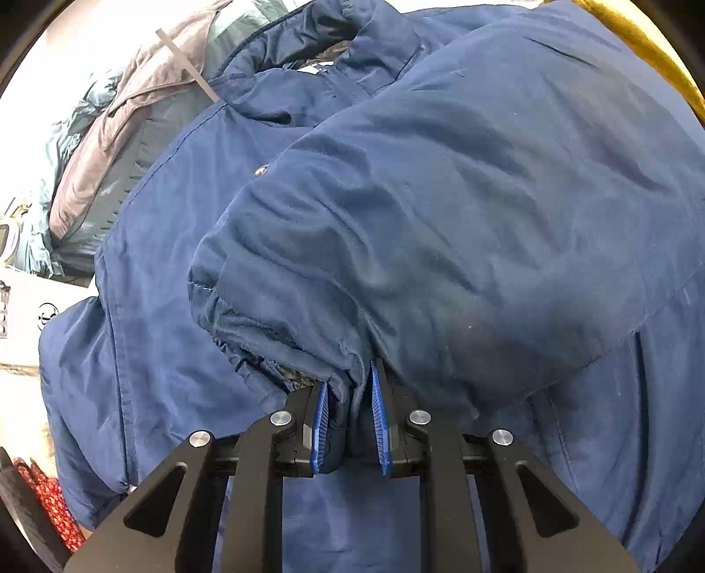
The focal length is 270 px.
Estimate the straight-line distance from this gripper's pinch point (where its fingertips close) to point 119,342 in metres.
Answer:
0.17

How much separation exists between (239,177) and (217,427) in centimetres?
14.8

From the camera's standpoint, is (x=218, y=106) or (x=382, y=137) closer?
(x=382, y=137)

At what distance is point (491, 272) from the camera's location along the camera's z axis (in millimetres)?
80

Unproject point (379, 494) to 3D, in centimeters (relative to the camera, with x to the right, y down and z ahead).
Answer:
(1.4, 9.6, 10.5)

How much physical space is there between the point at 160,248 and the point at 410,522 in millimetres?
226

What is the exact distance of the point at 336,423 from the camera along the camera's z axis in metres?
0.10

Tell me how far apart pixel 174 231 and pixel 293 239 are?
11.9 cm

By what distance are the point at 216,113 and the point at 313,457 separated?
0.772ft

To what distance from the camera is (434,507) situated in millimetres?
43

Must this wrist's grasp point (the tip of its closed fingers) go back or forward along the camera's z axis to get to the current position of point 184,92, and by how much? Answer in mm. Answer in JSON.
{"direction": "forward", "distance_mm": 228}

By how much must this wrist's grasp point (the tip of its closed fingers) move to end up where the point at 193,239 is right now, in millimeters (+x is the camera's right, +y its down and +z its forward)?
(-99, -71, 18)

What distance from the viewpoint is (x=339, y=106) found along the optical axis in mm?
144

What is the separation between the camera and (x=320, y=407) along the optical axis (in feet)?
0.27

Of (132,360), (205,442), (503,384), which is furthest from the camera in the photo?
(132,360)

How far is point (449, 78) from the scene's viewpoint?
0.299 feet

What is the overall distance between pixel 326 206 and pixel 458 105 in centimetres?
7.2

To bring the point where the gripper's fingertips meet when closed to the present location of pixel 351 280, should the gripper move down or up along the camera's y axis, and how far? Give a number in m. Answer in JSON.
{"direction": "up", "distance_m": 0.040}

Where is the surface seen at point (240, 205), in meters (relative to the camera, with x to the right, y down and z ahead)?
(-0.046, -0.039, 0.104)

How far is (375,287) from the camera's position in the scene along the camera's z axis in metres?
0.09

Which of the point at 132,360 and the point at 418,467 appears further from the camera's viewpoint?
the point at 132,360

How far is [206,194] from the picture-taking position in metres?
0.15

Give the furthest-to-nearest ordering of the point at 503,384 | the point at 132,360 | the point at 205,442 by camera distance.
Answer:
1. the point at 132,360
2. the point at 503,384
3. the point at 205,442

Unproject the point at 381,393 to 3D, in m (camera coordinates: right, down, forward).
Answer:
(0.010, 0.032, 0.085)

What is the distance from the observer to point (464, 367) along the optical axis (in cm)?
8.6

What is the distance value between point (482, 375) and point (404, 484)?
6.8cm

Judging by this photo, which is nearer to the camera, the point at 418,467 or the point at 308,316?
the point at 418,467
